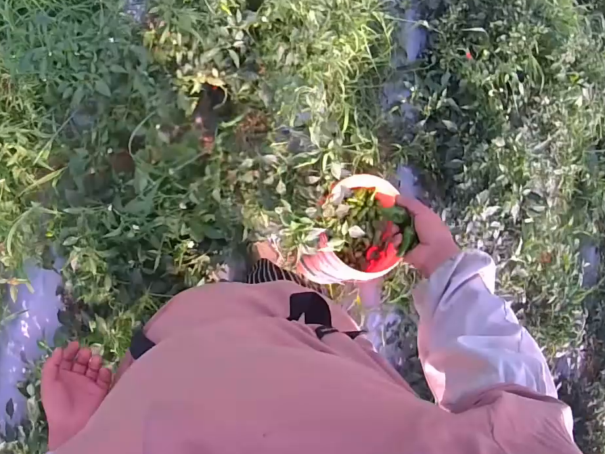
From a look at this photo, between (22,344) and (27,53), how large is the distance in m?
0.927

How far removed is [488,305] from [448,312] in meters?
0.054

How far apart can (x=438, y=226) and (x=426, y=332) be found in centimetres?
14.7

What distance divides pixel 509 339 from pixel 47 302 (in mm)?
1298

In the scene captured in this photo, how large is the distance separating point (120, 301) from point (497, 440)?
2.868ft

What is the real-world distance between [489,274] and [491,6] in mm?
1585

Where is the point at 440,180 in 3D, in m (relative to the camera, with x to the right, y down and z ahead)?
(0.538, -0.164, 1.480)

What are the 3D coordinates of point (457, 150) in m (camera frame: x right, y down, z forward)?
(0.574, -0.254, 1.365)

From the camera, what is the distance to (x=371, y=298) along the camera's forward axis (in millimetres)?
1439

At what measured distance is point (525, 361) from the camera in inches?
12.38

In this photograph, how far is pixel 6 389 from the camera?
1.029m

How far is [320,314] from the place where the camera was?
0.434 metres

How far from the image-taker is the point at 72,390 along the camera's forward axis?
44.3cm

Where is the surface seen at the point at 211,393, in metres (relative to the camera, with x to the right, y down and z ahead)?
(-0.055, 0.113, 0.251)

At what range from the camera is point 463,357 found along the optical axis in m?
0.366

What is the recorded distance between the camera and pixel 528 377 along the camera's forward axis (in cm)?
30.3

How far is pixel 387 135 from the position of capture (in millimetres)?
1487

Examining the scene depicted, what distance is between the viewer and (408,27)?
153.4 cm
